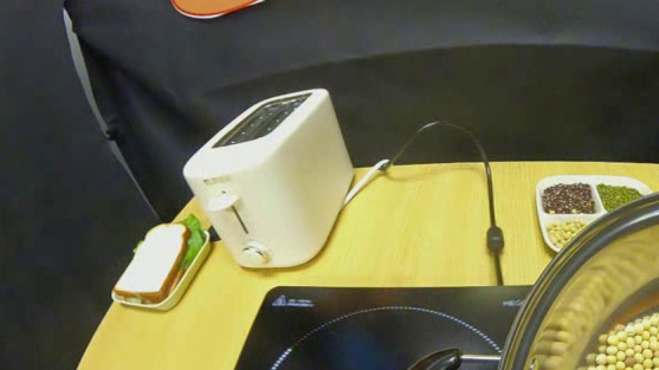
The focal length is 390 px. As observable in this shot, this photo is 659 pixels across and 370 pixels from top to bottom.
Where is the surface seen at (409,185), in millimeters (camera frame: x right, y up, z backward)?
(113, 0, -530)

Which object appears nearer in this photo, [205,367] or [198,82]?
[205,367]

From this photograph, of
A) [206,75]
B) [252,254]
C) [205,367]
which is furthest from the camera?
[206,75]

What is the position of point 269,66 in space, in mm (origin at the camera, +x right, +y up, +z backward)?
(-115, 225, -614)

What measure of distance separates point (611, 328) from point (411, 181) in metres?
0.392

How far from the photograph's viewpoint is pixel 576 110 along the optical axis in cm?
49.7

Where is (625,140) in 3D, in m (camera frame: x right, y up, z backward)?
(0.473, 0.112, -0.488)

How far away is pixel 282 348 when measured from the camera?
0.935ft

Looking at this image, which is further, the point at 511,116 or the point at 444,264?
the point at 511,116

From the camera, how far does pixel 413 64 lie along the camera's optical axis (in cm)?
54.9

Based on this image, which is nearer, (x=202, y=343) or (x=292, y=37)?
(x=202, y=343)

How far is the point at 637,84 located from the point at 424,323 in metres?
0.533

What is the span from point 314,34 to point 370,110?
17.3cm

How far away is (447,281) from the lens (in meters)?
0.352

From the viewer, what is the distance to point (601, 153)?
0.516 metres

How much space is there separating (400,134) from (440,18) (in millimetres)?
225

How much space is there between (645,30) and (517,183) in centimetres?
35.8

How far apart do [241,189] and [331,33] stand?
1.094 feet

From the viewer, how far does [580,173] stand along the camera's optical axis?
17.30 inches

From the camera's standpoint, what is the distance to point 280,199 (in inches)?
15.33

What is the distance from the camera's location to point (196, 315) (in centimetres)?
41.8

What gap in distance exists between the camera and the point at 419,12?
0.504 m

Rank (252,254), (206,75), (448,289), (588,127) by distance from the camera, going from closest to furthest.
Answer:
1. (448,289)
2. (252,254)
3. (588,127)
4. (206,75)
